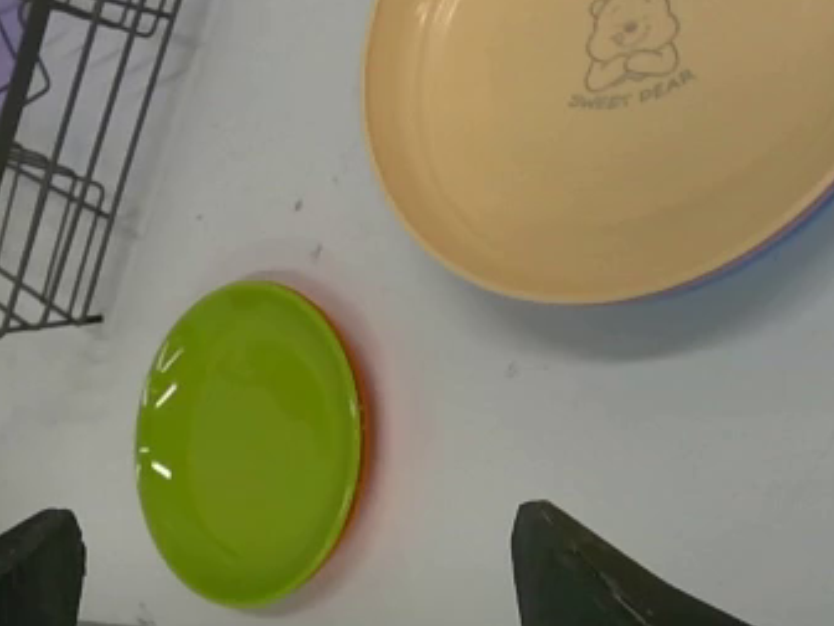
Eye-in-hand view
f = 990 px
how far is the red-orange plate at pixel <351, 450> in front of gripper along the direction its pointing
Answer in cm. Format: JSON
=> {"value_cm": 17.1}
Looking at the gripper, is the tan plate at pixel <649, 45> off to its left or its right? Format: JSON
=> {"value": "right"}
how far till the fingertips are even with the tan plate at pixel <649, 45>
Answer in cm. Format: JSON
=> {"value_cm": 23.0}
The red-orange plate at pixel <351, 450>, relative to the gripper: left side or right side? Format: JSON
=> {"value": "right"}
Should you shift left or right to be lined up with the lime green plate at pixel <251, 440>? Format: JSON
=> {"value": "left"}
